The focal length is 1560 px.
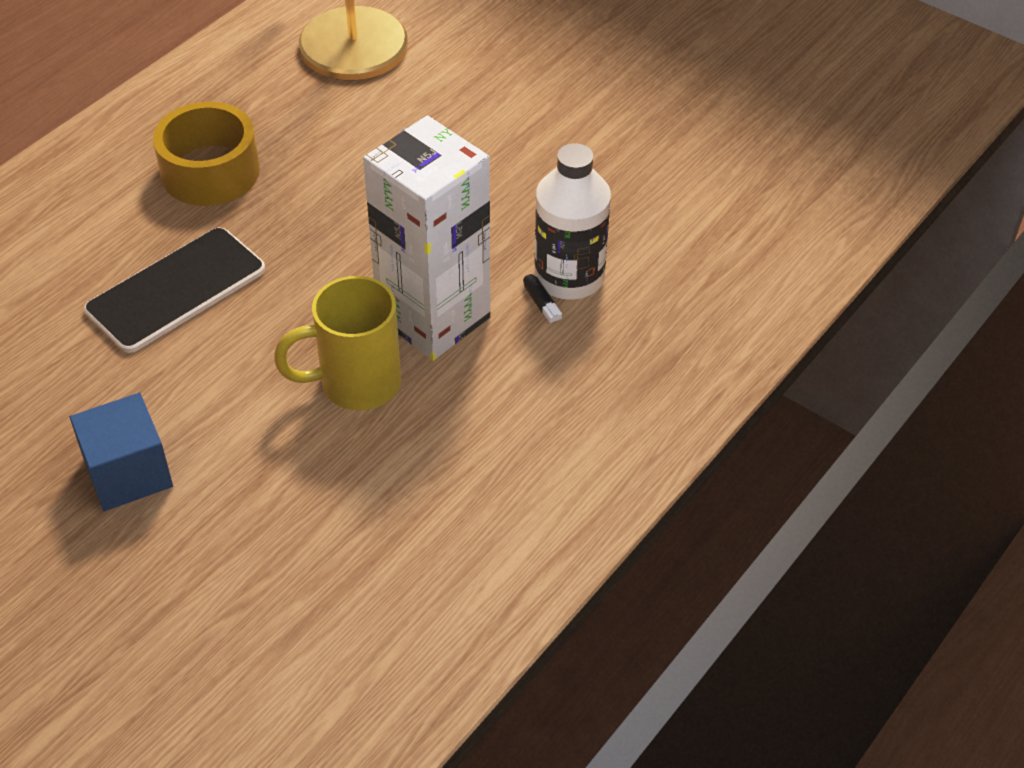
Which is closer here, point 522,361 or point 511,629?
point 511,629

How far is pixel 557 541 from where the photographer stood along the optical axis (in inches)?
48.19

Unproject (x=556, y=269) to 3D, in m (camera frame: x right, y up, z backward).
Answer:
(0.039, 0.101, -1.368)

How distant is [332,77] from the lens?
5.204 feet

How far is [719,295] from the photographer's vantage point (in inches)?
55.01

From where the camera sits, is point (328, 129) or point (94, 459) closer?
point (94, 459)

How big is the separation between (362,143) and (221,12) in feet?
4.651

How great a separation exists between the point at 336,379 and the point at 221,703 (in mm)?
289

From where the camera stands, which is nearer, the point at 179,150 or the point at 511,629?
the point at 511,629

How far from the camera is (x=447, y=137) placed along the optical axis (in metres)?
1.246

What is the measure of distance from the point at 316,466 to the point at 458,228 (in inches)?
8.88

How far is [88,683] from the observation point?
3.741ft

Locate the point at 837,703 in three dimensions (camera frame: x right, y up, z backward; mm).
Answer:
(307, -301, -1469)

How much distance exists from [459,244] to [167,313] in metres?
0.281

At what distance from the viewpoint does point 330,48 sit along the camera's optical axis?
1.600m

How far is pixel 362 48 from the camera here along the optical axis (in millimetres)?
1601

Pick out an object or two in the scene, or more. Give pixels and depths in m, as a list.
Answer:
- cube (121, 451): 1.206 m
- plug (541, 298): 1.375 m

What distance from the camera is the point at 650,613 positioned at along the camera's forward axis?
2007 mm
